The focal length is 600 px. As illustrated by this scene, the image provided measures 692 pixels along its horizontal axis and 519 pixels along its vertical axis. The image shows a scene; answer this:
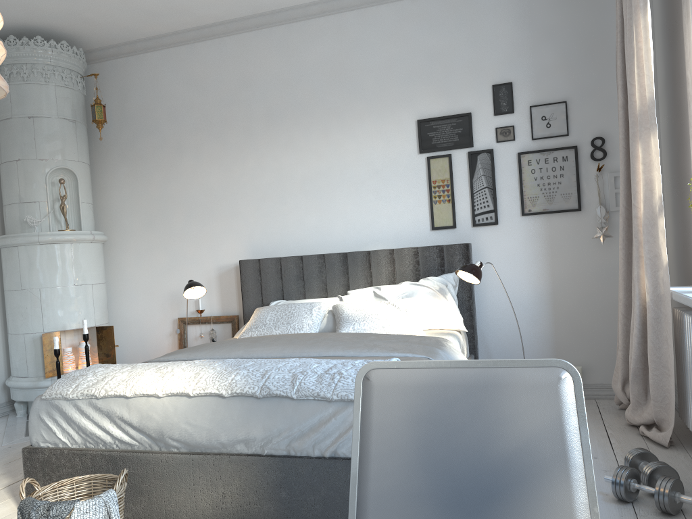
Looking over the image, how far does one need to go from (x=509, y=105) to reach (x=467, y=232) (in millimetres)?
871

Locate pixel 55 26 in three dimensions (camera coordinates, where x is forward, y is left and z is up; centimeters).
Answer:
(431, 209, 176)

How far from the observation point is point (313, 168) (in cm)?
438

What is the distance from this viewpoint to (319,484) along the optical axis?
2083 millimetres

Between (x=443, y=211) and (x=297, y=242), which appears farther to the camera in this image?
(x=297, y=242)

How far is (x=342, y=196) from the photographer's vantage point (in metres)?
4.31

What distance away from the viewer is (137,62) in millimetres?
4800

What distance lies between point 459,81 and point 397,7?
2.27 ft

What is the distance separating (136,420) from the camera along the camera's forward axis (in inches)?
89.7

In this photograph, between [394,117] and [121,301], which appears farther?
[121,301]

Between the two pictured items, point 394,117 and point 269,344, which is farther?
point 394,117

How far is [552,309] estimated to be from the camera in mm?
3908

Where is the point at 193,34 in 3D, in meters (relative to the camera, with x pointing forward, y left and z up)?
(4.55, 1.16, 1.79)

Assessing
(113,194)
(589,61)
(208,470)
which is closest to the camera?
(208,470)

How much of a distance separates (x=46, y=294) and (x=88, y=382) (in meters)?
2.13

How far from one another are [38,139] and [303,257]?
6.88 ft

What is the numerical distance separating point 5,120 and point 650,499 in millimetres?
4585

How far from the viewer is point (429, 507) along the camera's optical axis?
109 cm

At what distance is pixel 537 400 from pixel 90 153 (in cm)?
477

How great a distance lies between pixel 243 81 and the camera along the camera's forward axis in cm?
452

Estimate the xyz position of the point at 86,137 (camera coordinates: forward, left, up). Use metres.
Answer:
(4.66, 2.02, 1.03)

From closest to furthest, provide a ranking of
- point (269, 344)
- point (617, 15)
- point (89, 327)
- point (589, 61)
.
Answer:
point (269, 344) → point (617, 15) → point (589, 61) → point (89, 327)

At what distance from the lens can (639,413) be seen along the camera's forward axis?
308 centimetres
